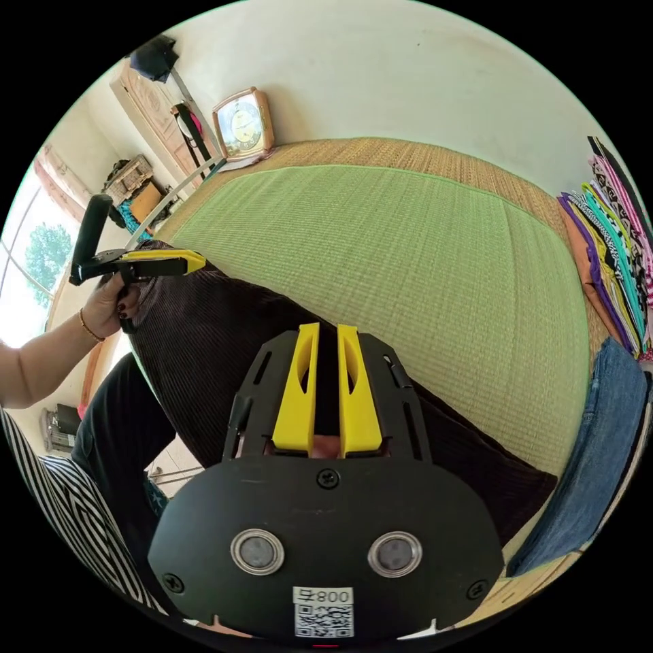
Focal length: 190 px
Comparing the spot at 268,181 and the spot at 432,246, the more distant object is the spot at 268,181.
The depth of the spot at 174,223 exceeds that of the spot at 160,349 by 0.284 m.
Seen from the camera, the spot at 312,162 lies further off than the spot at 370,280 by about 0.193 m.
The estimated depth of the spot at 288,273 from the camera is 0.314 m.
